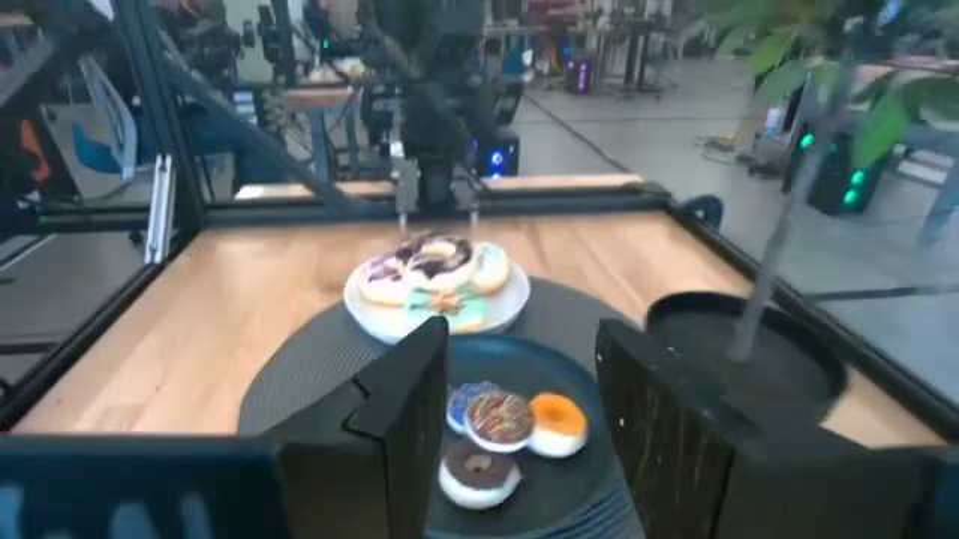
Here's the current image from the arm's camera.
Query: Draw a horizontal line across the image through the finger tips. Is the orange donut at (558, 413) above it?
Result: No.
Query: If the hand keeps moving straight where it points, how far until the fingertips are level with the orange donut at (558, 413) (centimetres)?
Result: 19.8cm.
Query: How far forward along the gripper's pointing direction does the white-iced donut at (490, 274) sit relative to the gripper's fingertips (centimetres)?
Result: 37.4cm.
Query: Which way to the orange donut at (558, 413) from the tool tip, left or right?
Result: Right.
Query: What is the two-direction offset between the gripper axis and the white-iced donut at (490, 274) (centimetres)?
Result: Right 0.1cm and down 12.6cm.
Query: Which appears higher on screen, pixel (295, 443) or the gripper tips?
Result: The gripper tips.
